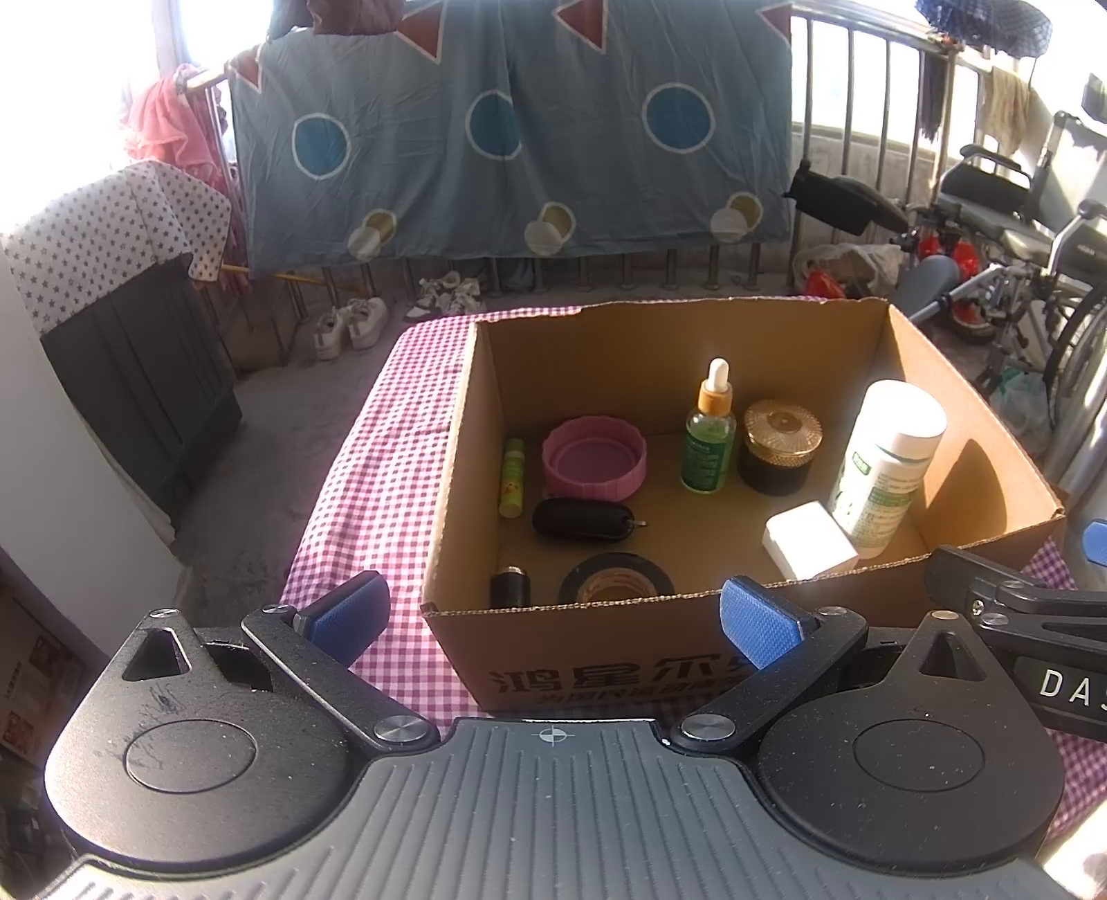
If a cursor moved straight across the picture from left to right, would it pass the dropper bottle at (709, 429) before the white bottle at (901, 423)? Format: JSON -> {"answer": "yes"}
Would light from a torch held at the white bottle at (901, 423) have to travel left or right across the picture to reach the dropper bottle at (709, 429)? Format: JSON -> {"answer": "left"}
